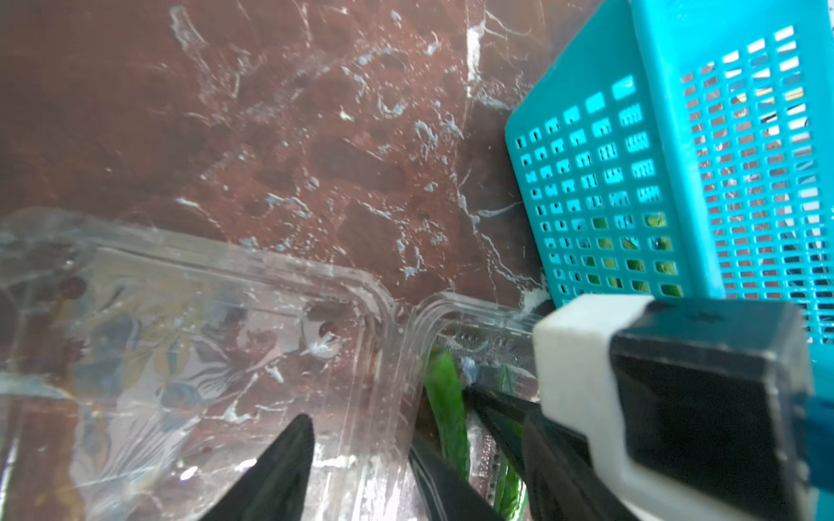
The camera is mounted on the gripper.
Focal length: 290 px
The teal basket at (670, 134) should sit in the middle of the final image. Adding canvas is not allowed, only trimming: which side, right or left?
=> Left
The container at (172, 341) never gets reached by a sideways scan starting at the image centre if the scan goes which way, right or left?
=> Right
Where would the teal basket at (670, 134) land, bottom or top, once the image is given a quarter-turn counterclockwise?
=> Top
Imagine arms parked at each side of the frame. Which arm, left or right, would need to stretch more to reach the container at (172, 341)?
=> Right
